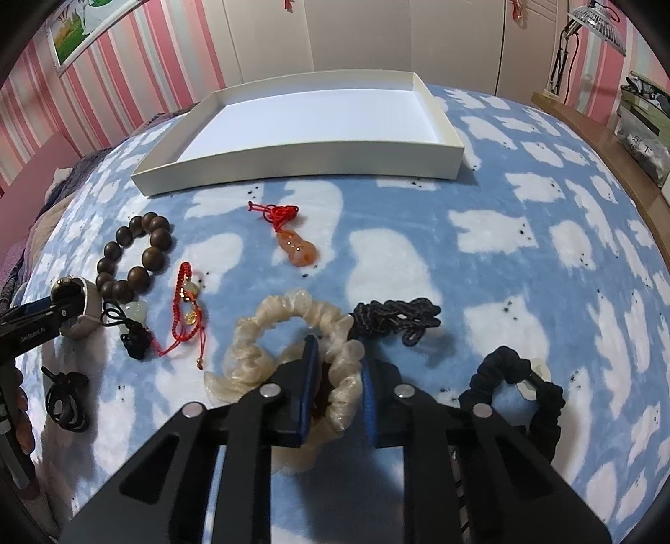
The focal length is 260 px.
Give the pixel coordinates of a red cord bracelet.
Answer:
(189, 310)

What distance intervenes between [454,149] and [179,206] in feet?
0.823

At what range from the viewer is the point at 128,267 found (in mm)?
178

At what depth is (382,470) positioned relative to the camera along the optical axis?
9.6cm

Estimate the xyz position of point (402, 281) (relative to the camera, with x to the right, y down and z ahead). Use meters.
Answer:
(0.039, 0.004, 0.149)

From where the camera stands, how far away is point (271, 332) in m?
0.139

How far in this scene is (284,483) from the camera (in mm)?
94

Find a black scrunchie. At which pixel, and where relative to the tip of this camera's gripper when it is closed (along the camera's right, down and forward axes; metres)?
[519, 377], offset (0.097, 0.018, -0.026)

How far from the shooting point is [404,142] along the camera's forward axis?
0.170 m

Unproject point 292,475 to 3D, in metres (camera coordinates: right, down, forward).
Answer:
(-0.021, 0.098, 0.097)

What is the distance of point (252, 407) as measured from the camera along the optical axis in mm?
69

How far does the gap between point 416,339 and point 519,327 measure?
0.234 feet

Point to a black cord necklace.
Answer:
(398,318)

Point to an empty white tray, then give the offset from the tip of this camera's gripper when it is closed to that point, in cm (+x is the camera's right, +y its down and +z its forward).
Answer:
(310,163), offset (-2.2, -12.7, 6.6)

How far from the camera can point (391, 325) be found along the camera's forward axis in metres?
0.125

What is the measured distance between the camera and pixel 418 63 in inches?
29.55

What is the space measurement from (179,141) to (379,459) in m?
0.396

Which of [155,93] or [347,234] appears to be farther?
[155,93]

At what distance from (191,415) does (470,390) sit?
117mm

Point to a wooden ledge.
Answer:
(603, 138)

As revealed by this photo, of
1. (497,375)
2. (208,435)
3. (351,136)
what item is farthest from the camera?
(351,136)

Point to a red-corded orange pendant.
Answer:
(293, 247)

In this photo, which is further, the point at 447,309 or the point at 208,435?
the point at 447,309
